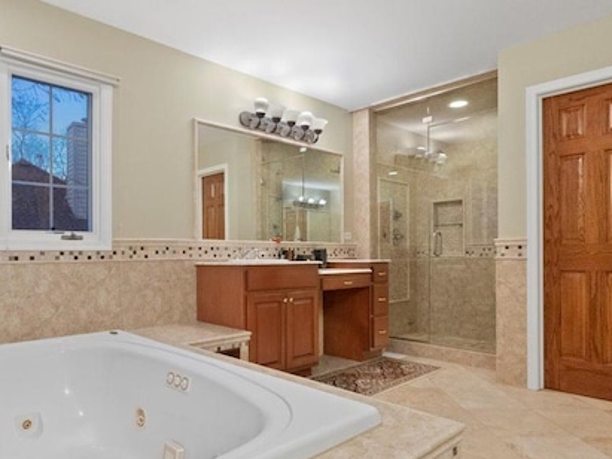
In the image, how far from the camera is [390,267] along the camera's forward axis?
438 cm

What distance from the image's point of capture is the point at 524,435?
2386mm

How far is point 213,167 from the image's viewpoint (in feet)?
10.5

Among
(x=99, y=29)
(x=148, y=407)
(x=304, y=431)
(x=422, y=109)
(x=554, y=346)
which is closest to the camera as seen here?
(x=304, y=431)

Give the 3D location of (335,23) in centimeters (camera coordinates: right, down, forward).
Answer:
(16, -126, 287)

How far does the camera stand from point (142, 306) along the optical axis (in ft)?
8.76

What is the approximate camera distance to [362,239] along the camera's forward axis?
4380mm

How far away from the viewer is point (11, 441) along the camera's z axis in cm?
155

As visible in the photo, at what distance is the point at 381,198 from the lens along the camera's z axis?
14.6ft

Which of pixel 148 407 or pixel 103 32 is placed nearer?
pixel 148 407

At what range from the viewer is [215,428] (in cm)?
136

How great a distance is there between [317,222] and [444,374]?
163 centimetres

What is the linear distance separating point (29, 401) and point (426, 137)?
157 inches

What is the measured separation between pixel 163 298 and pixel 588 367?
9.15 ft

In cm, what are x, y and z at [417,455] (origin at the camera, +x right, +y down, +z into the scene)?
(24, 50, 98)

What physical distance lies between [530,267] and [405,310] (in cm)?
139

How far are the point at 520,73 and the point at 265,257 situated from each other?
7.31 ft

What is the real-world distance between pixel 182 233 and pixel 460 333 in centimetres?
275

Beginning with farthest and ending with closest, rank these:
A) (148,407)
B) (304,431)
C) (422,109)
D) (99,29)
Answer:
(422,109)
(99,29)
(148,407)
(304,431)

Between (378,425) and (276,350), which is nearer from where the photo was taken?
(378,425)

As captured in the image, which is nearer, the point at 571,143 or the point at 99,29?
the point at 99,29

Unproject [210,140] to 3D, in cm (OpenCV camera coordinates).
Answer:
(-71, -64, 320)

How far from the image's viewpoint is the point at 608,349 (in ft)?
9.88
